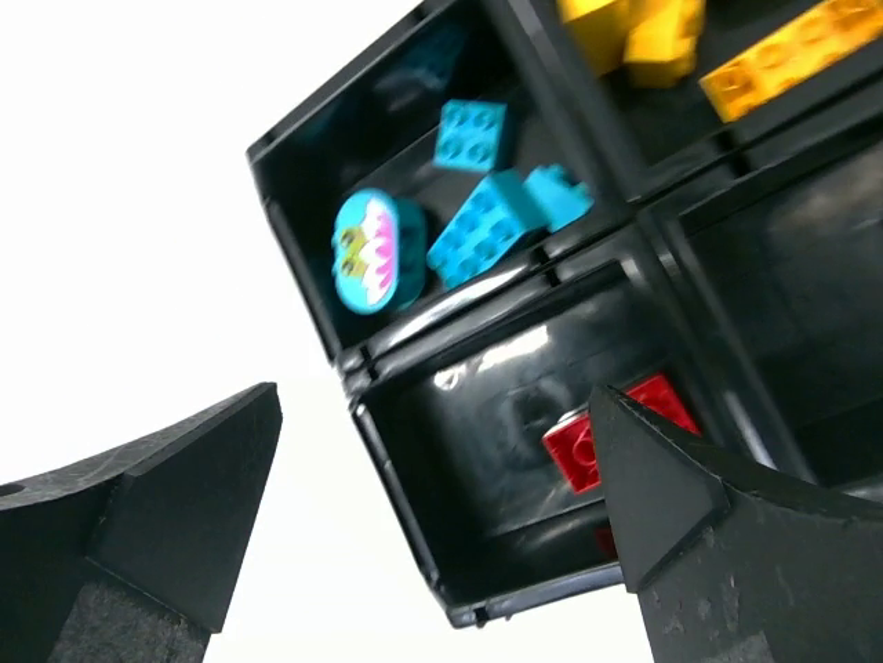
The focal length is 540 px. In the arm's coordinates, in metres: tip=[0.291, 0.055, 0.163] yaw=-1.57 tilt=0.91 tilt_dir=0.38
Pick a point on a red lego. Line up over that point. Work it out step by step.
Red lego: at (569, 442)
Going straight down, the gripper lands at: (565, 351)
Offset right in the image ≈ 0.007 m
Offset up in the image ≈ -0.042 m
Image right, in the arm's axes = (cos(yaw), sin(yaw)) = (cos(-1.57), sin(-1.57)) = (0.001, -1.000)
Image up, in the arm's axes = (-sin(yaw), cos(yaw)) = (1.000, 0.001)
Move = offset right * image right + offset up * image up = 0.007 * (0.001, -1.000) + (-0.042) * (1.000, 0.001) = (-0.042, -0.007) m
New position = tip + move = (0.291, 0.055) + (-0.042, -0.007) = (0.249, 0.048) m
Length of the move = sqrt((-0.042)^2 + (-0.007)^2) = 0.043 m
Lined up to begin with (within 0.02 m)? 0.043 >= 0.02, so no
